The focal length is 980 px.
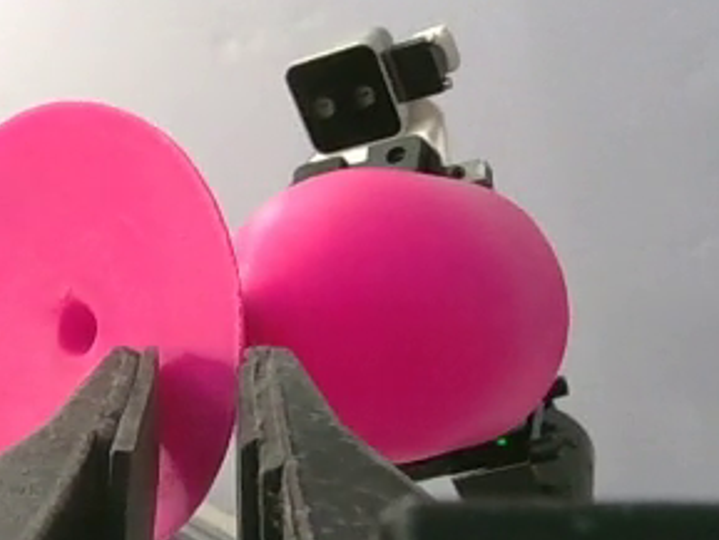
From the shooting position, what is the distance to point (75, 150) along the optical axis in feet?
0.500

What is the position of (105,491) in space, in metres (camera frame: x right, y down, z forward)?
(-0.025, 0.022, 0.096)

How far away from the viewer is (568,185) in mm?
746

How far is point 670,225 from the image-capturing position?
0.739 m

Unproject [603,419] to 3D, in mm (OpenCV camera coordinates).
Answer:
(184, 114, 774)

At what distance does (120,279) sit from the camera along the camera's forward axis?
0.150m

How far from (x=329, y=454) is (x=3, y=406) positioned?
82mm

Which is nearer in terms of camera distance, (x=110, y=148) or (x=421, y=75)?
(x=110, y=148)

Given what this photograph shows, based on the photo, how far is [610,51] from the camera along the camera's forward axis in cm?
72.3

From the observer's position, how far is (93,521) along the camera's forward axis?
0.291 feet

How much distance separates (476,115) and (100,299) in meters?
0.621

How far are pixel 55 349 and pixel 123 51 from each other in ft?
2.213

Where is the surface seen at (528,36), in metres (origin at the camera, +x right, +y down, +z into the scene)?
(0.122, -0.171, 0.731)

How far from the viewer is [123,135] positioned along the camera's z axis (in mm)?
150

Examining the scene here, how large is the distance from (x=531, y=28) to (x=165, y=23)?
0.935 ft

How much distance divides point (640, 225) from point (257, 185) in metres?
0.292

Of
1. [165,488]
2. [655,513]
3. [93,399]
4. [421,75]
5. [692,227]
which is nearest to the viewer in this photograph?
[655,513]

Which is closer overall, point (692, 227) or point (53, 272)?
point (53, 272)

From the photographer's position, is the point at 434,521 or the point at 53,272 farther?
the point at 53,272

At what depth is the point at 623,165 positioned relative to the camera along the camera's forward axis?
0.737 m

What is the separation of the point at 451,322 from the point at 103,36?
65.0 cm

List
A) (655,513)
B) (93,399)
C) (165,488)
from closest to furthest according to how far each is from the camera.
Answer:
(655,513), (93,399), (165,488)

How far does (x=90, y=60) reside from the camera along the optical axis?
791 mm
